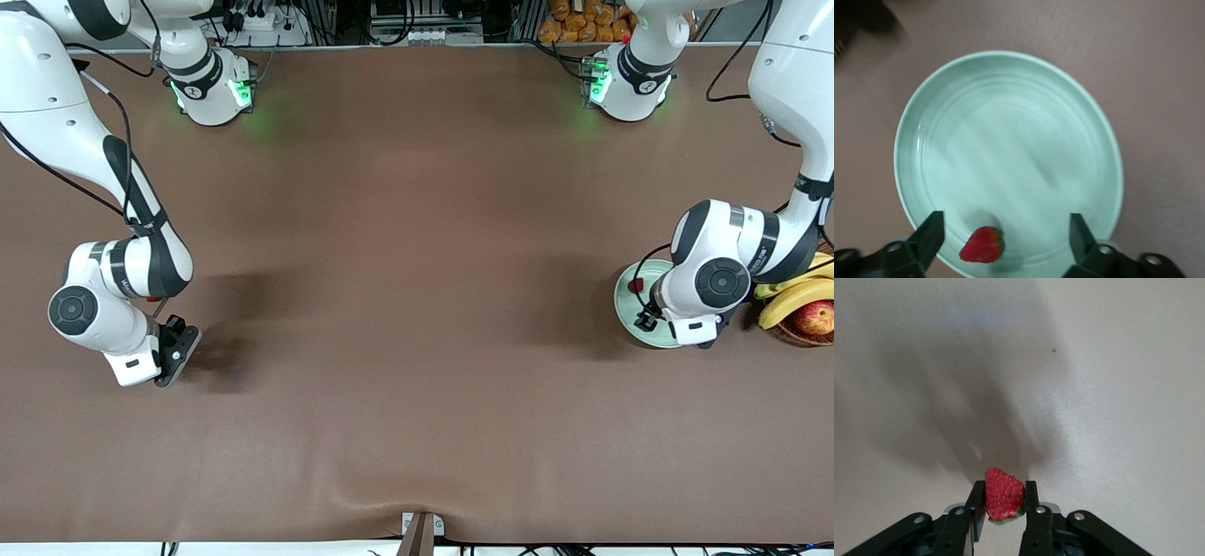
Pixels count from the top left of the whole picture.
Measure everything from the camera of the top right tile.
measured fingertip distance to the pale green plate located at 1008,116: 9.0 centimeters.
